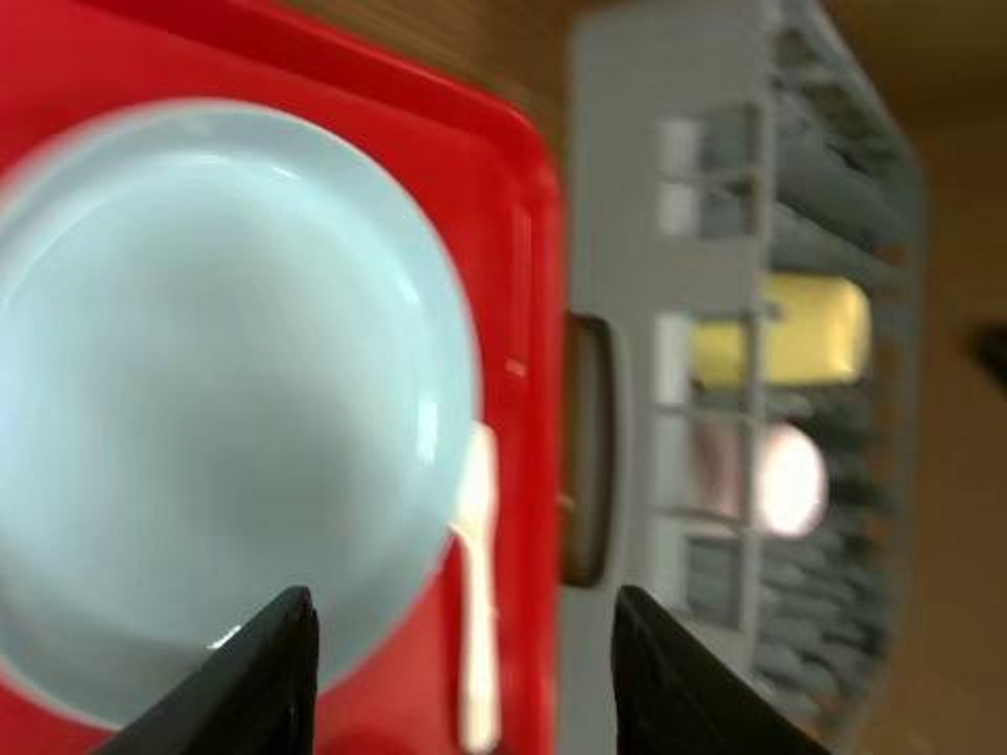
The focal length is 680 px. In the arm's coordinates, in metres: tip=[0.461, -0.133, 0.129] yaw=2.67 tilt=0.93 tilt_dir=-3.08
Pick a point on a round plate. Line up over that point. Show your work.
Round plate: pixel (187, 386)
Going straight down, the gripper lands at: (90, 488)
Offset right in the picture ~ 0.028 m
Offset up in the picture ~ 0.027 m
Picture right, in the arm's axes = (cos(yaw), sin(yaw)) = (cos(2.67), sin(2.67)) = (-0.891, 0.454)
Picture up, in the arm's axes = (-sin(yaw), cos(yaw)) = (-0.454, -0.891)
Move = offset right * picture right + offset up * picture up = 0.028 * (-0.891, 0.454) + 0.027 * (-0.454, -0.891) = (-0.037, -0.011) m
Target = tip + move = (0.461, -0.133) + (-0.037, -0.011) = (0.424, -0.144) m
Distance to move = sqrt((-0.037)**2 + (-0.011)**2) = 0.039 m
Lined up already (within 0.02 m)? 0.039 >= 0.02, so no
